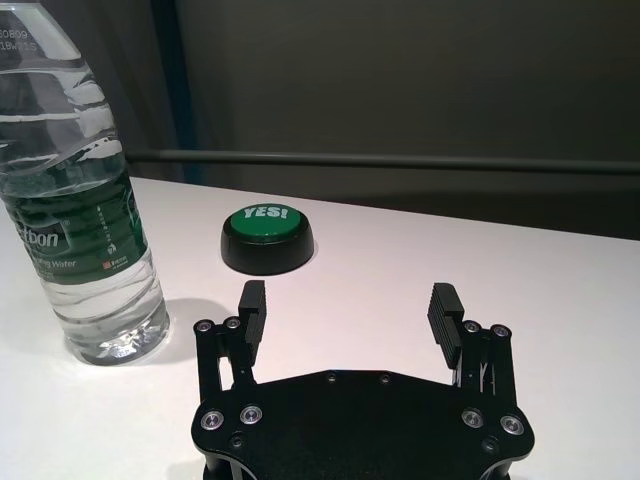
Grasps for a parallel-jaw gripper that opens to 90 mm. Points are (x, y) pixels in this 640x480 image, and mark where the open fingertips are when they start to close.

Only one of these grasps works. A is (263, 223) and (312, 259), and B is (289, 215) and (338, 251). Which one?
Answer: A

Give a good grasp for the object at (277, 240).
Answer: [[219, 257], [315, 238]]

